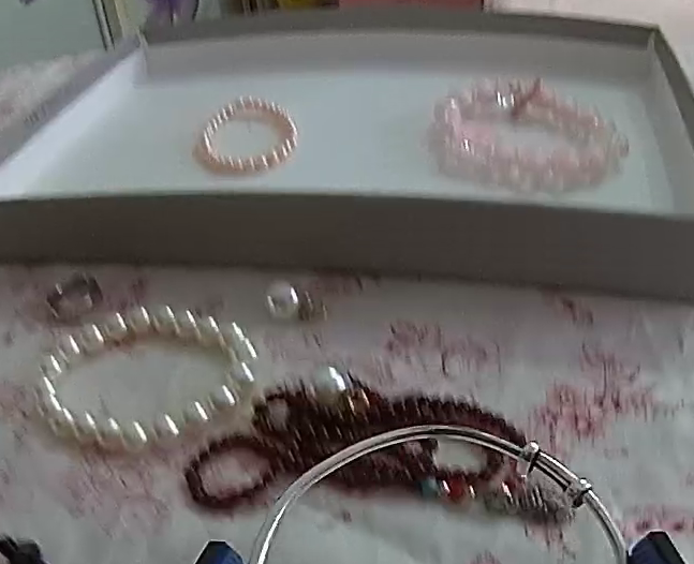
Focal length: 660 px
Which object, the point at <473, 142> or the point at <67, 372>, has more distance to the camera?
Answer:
the point at <473, 142>
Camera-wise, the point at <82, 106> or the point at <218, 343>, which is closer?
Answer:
the point at <218, 343>
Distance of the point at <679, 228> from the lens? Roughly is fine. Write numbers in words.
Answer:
one hundred eighty-three millimetres
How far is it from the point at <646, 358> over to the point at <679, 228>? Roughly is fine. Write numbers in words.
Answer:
forty-two millimetres
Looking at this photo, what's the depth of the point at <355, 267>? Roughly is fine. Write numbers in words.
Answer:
two hundred twenty-eight millimetres
